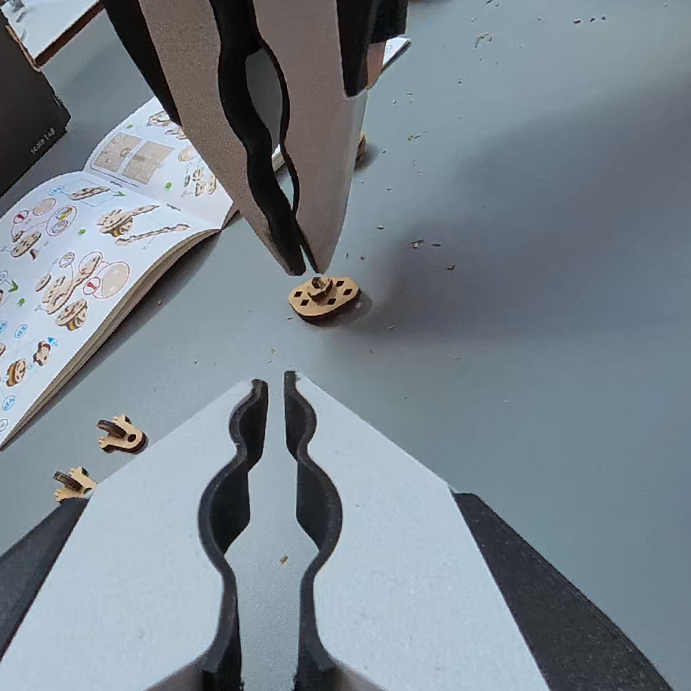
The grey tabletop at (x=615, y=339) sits 21.1cm from the camera.
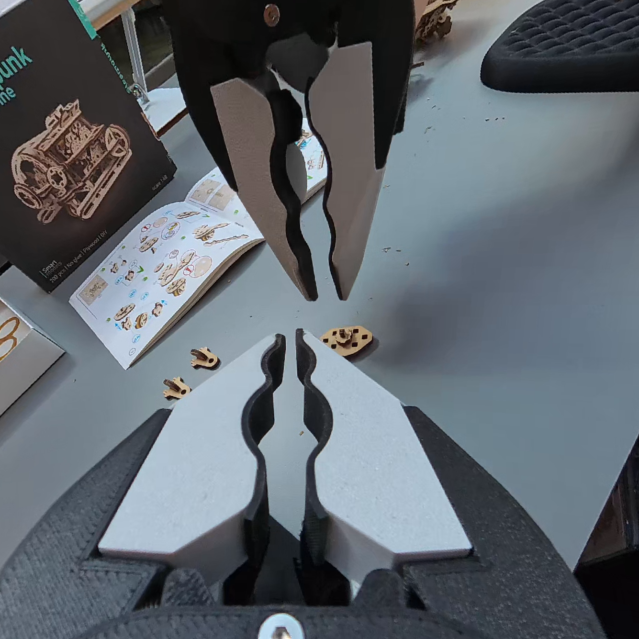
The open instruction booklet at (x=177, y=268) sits 31.8cm from the camera.
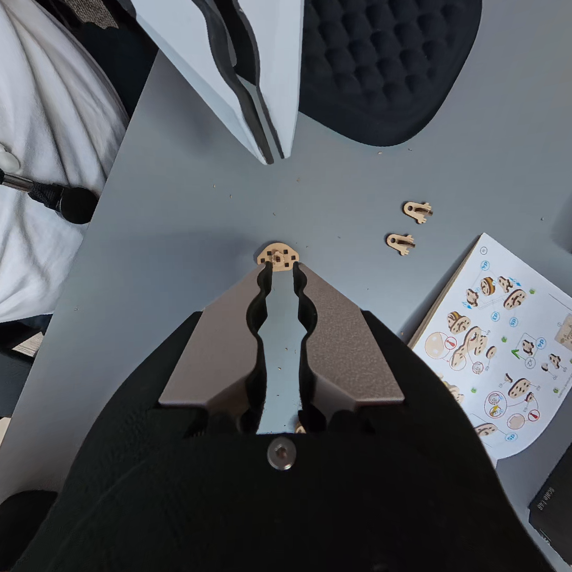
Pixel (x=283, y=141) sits 10.5cm from the camera.
